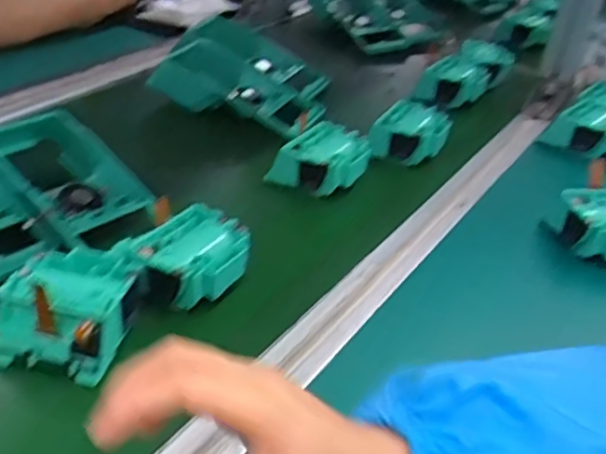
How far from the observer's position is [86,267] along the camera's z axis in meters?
0.448

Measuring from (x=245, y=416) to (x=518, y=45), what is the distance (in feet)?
2.946

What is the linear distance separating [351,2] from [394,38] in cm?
12.8

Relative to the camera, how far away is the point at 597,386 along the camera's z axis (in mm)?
330

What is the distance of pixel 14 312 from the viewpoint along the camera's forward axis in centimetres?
41.2

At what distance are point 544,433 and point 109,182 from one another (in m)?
0.398

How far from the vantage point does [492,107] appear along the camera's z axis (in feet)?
2.650

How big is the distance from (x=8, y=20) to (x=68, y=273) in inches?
21.55

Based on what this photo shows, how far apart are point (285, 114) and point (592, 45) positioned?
1.279 feet

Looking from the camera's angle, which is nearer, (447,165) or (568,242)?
(568,242)

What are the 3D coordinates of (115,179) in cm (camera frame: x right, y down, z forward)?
(-15.6, -4.0, 55.9)

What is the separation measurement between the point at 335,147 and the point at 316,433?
405 mm

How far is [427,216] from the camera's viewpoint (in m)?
0.571

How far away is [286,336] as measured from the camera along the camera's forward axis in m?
0.467

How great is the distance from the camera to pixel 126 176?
55.5cm

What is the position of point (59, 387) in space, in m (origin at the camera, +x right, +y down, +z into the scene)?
(-0.146, 0.096, 0.403)

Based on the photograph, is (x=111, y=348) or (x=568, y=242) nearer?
(x=111, y=348)

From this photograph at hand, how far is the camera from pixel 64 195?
0.548 meters

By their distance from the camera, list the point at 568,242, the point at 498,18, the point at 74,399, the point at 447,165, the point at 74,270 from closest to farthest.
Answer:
the point at 74,399, the point at 74,270, the point at 568,242, the point at 447,165, the point at 498,18

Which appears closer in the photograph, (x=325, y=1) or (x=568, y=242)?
(x=568, y=242)

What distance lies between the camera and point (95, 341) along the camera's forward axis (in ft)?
1.339

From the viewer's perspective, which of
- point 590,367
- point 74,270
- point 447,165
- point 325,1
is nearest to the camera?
point 590,367

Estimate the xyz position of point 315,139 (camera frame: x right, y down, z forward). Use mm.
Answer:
(12, -85, 645)
